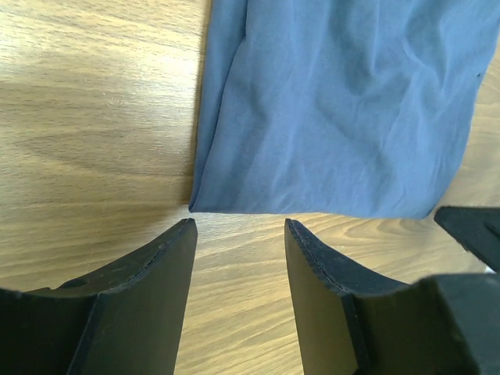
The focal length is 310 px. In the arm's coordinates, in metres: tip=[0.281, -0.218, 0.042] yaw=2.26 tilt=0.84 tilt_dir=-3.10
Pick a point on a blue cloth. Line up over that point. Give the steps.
Blue cloth: pixel (337, 101)
Going straight down, the gripper lands at: (216, 212)
Gap right in the image ~ 0.080 m
Gap up in the image ~ 0.059 m
Image right, in the arm's axes = (cos(yaw), sin(yaw)) = (cos(2.26), sin(2.26)) = (-0.636, 0.772)
Image up, in the arm's axes = (-sin(yaw), cos(yaw)) = (-0.772, -0.636)
Move = gap right * image right + gap up * image up = 0.080 * (-0.636, 0.772) + 0.059 * (-0.772, -0.636) = (-0.096, 0.024) m
Goal = tip + move = (0.281, -0.218) + (-0.096, 0.024) = (0.185, -0.194) m
Length of the move = sqrt((-0.096)**2 + 0.024**2) = 0.099 m
Already lined up (within 0.02 m)? 0.099 >= 0.02, so no
